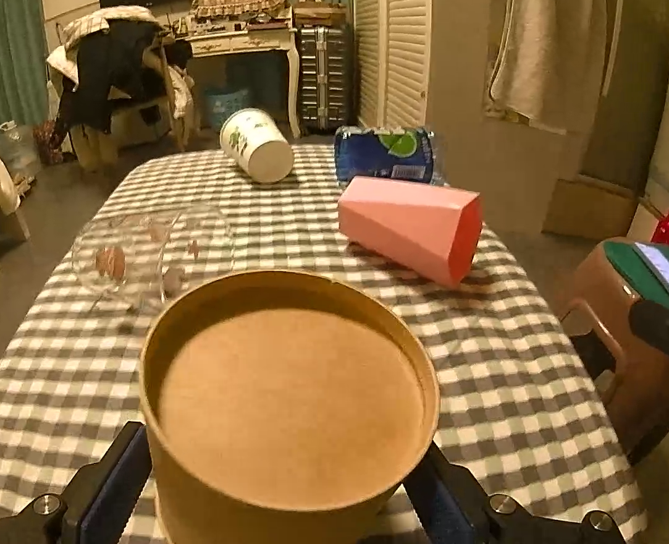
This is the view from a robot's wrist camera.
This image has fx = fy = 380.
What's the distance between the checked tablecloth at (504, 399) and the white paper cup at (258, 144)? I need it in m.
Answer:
Looks like 0.322 m.
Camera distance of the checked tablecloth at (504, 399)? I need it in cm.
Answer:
Around 18.6 cm.
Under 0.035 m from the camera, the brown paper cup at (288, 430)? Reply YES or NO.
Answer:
NO
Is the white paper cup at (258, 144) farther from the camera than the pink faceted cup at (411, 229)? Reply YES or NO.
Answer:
YES
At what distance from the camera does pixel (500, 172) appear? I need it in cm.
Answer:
Pixel (500, 172) sits about 130.7 cm away.
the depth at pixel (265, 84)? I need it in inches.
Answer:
I'd estimate 91.8 in.
